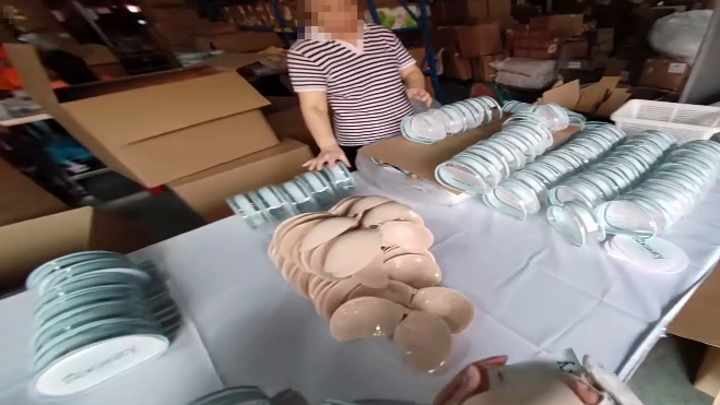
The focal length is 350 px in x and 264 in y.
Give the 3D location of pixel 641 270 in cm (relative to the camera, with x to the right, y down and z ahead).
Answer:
(60.9, 20.8, 62.5)

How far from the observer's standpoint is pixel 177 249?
1.280m

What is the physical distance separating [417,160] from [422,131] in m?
0.163

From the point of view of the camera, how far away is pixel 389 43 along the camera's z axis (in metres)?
1.364

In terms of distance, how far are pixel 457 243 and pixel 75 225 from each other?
1.906 metres

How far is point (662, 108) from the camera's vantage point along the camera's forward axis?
45.73 inches

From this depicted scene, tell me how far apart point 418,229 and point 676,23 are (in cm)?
290.5

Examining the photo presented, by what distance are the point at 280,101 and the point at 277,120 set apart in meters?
0.270

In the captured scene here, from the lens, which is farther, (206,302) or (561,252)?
(206,302)

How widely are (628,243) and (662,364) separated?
0.932 m

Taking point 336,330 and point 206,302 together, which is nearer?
point 336,330

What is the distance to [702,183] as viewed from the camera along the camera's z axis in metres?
0.704

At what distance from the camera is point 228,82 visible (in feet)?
6.609

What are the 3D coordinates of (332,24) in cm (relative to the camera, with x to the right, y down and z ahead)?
(-7.5, -72.5, 113.6)

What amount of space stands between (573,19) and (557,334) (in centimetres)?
452.8

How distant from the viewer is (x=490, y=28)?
12.514 feet

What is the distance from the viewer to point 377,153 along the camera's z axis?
1.283 m

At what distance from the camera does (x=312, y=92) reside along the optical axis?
1418mm

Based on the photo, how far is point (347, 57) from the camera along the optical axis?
1334 mm

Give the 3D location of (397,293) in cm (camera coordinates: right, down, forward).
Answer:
(8.2, 25.8, 76.6)
